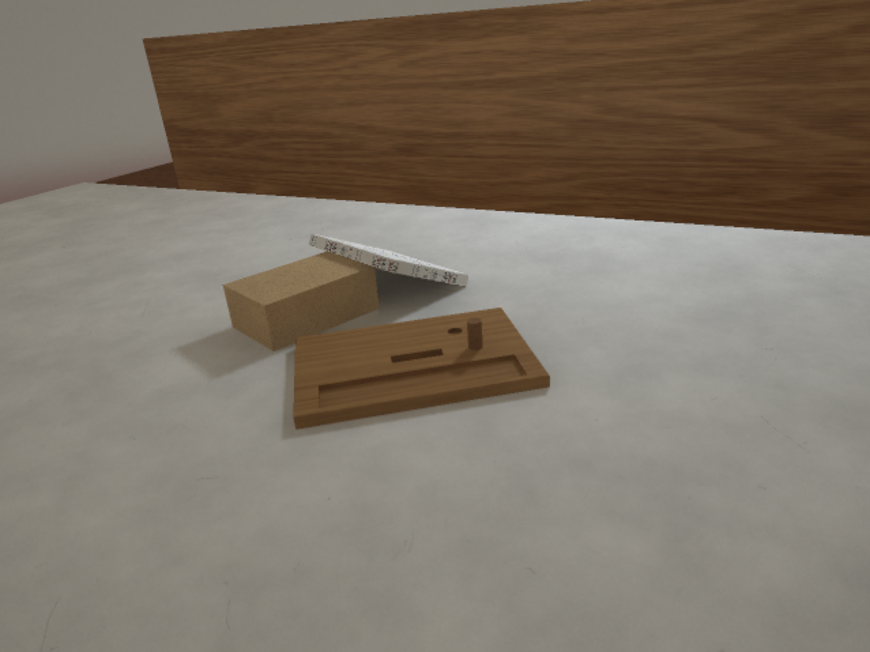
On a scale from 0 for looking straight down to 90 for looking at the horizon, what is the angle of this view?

65 degrees

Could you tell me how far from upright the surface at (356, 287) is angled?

0 degrees

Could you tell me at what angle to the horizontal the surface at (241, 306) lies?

90 degrees

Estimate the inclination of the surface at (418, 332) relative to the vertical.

90 degrees

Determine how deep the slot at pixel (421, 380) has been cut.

4 mm

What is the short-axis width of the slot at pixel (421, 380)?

29 mm

